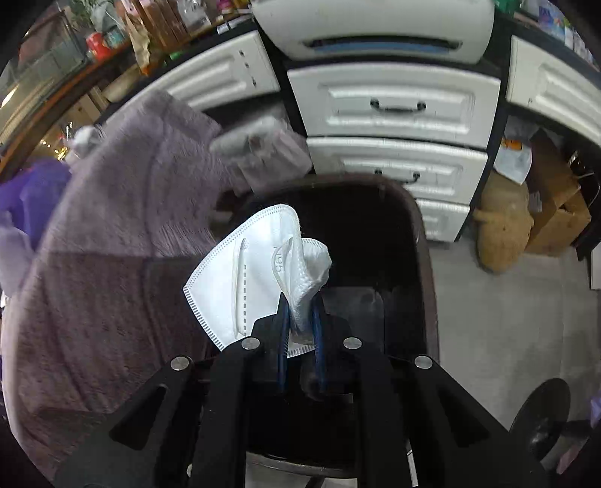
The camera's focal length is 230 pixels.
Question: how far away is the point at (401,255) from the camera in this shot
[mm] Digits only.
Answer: 247

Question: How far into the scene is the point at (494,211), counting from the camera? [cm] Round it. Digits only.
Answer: 51

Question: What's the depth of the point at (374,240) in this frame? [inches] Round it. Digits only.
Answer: 12

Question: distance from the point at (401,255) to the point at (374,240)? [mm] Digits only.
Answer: 74

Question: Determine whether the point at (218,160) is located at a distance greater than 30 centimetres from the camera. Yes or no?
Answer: No

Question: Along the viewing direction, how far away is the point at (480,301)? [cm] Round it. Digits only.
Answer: 57

